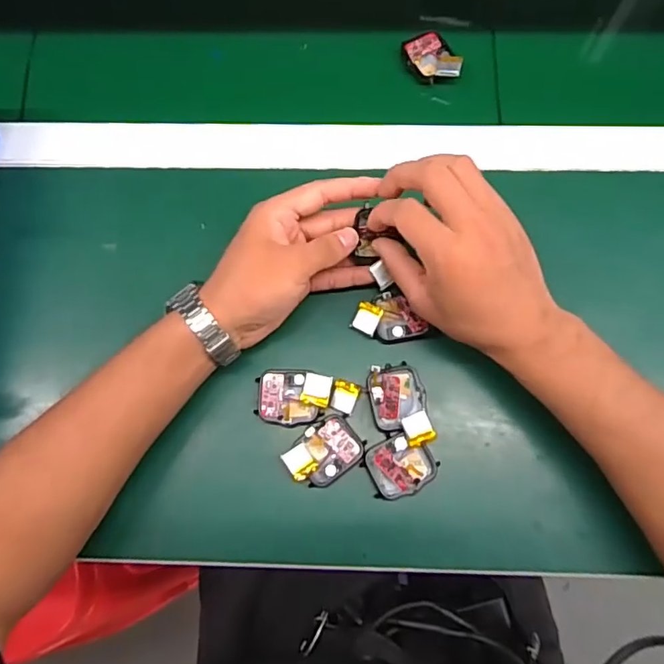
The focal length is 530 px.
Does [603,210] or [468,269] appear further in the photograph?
[603,210]

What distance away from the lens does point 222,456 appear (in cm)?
37.6

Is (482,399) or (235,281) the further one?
(482,399)

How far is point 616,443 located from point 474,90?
0.991ft

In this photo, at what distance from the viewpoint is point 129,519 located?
0.357 meters

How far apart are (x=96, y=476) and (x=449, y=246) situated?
0.251 metres

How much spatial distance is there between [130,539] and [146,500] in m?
0.027

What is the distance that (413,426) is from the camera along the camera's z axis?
14.33 inches

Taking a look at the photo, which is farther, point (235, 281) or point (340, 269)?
point (340, 269)

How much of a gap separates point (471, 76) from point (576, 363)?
26.5cm

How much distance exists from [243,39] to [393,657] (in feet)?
1.656

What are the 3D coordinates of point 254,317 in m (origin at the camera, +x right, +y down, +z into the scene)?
(-0.049, -0.009, 0.335)

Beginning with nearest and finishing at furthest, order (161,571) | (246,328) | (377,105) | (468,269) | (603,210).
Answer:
(468,269) < (246,328) < (603,210) < (377,105) < (161,571)

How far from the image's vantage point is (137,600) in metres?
0.779

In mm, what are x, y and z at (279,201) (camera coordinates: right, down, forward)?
(-35, -86, 348)

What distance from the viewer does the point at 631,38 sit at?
2.755 ft

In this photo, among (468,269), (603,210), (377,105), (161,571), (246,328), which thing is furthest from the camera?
(161,571)

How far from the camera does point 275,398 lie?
378 mm

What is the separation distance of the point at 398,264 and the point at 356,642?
0.939 feet

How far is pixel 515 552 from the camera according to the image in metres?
0.371

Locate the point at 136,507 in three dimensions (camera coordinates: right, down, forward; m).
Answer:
(-0.132, 0.118, 0.359)

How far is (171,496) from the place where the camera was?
36.6cm

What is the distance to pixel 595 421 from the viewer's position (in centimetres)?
31.9
